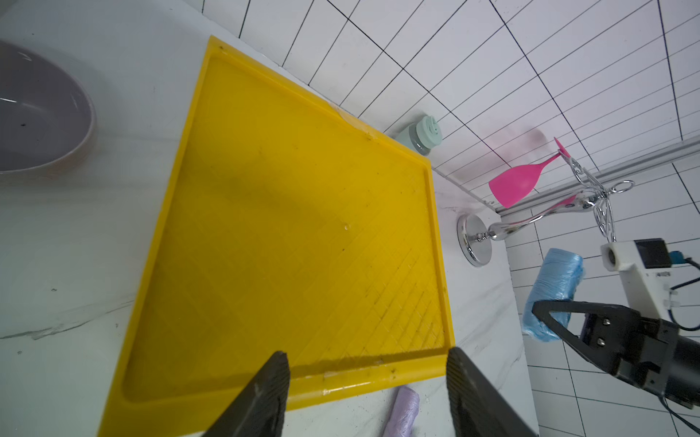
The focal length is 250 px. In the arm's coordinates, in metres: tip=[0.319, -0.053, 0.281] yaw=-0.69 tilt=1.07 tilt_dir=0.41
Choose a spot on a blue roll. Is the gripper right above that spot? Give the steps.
Blue roll: at (562, 272)
Going straight down, the gripper lands at: (306, 353)
Gap right in the image ≈ 0.308 m
Gap up in the image ≈ 0.074 m
Image right, in the arm's axes = (cos(yaw), sin(yaw)) = (cos(-0.69), sin(-0.69)) = (0.771, -0.637)
Image up, in the arm's axes = (-sin(yaw), cos(yaw)) = (0.637, 0.771)
Move = gap right × image right + gap up × image up = 0.308 × (0.771, -0.637) + 0.074 × (0.637, 0.771) = (0.285, -0.139) m
Goal = tip + move = (0.319, -0.053) + (0.285, -0.139) = (0.604, -0.192) m
Length of the move = √(0.285² + (-0.139)²) = 0.317 m
Lined up (within 0.02 m)? 0.317 ≥ 0.02, so no
